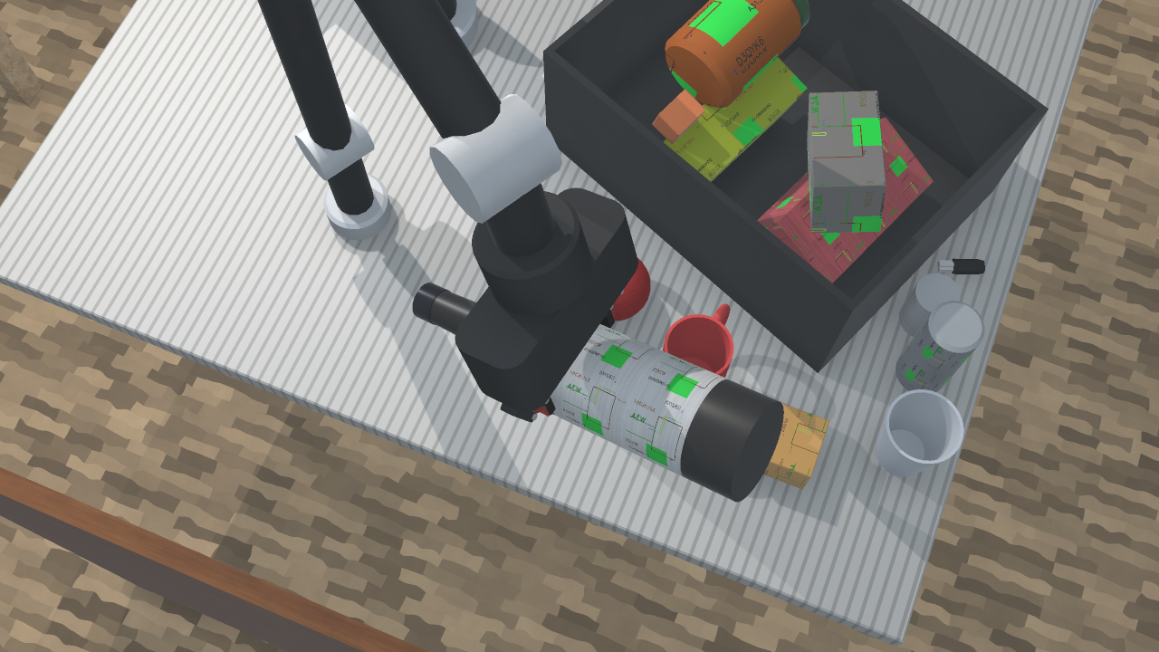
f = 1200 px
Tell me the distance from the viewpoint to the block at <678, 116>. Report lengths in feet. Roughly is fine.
About 4 feet.
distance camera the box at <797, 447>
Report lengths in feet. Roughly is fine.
4 feet, roughly.
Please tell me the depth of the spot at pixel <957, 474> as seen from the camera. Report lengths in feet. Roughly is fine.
Close to 7 feet.
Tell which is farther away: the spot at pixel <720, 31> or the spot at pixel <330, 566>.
The spot at pixel <330, 566> is the more distant one.
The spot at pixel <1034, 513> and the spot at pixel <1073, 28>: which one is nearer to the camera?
The spot at pixel <1073, 28>, I think.
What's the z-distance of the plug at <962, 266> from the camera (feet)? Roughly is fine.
Its depth is about 4 feet.
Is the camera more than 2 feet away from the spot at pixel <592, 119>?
yes
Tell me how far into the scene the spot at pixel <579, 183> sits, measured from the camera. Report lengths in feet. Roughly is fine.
4 feet, roughly.
